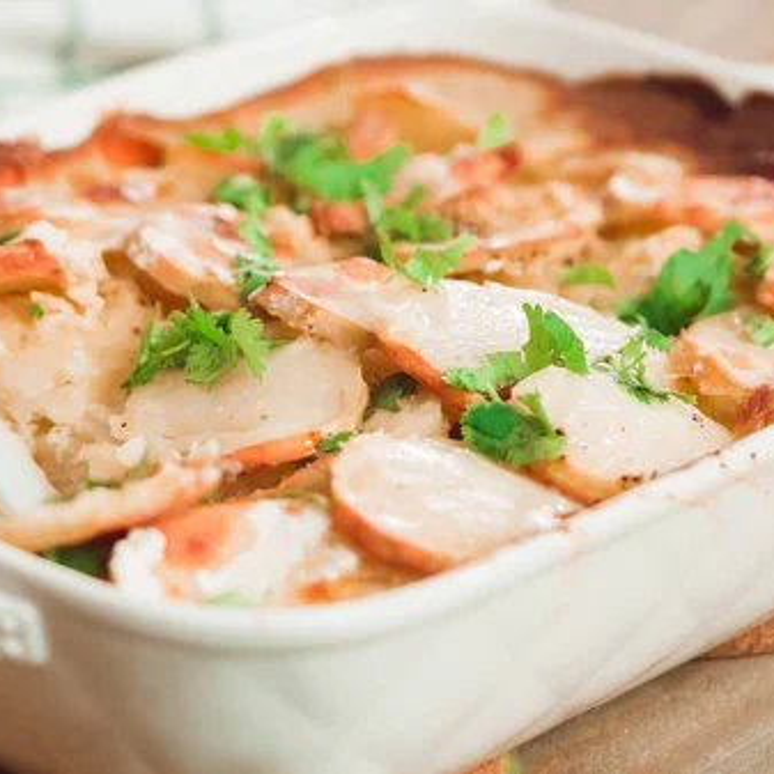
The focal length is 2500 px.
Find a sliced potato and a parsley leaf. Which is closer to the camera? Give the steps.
Sliced potato: at (246, 556), depth ≈ 58.1 cm
Parsley leaf: at (200, 345), depth ≈ 66.7 cm
Compare the depths: 58.1 < 66.7
Closer to the camera: sliced potato
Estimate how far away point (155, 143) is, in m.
0.845
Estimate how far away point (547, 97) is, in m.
0.888
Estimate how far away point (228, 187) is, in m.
0.810
